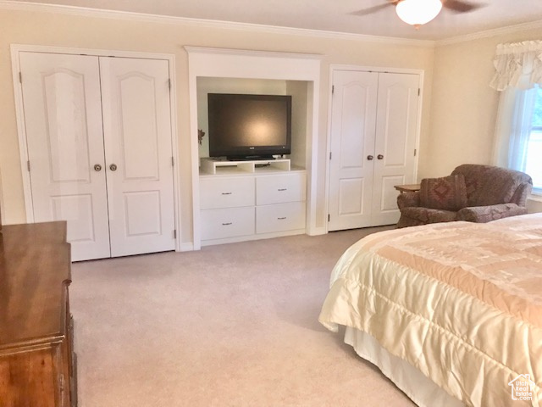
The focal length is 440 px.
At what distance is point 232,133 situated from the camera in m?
5.04

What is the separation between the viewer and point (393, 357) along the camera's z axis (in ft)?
7.70

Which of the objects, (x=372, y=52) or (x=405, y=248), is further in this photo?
(x=372, y=52)

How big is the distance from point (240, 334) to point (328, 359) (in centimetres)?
62

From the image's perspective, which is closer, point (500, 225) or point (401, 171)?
point (500, 225)

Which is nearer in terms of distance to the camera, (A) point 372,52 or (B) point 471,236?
(B) point 471,236

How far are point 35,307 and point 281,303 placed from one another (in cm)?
217

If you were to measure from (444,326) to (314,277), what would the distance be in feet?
6.64

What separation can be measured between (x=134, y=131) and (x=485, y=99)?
3857 millimetres

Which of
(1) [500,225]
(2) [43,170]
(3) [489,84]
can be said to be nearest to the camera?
(1) [500,225]

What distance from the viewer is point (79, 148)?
4.14m

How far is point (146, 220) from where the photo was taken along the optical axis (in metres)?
4.52

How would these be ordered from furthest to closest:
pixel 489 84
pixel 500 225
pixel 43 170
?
pixel 489 84 → pixel 43 170 → pixel 500 225

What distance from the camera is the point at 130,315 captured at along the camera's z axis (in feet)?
10.4

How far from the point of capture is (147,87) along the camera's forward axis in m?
4.29

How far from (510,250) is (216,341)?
1.81m

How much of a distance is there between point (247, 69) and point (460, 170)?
2625 mm

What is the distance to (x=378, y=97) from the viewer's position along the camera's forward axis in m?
5.37

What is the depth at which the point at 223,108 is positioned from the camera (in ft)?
16.2

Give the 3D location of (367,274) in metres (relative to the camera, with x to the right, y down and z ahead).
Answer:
(0.54, 0.40, 2.48)

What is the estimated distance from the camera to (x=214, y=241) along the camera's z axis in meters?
4.92

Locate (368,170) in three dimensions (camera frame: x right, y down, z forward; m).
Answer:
(1.23, -0.42, 5.52)

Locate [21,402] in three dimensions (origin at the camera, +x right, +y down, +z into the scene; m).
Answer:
(-0.75, 0.59, 1.31)
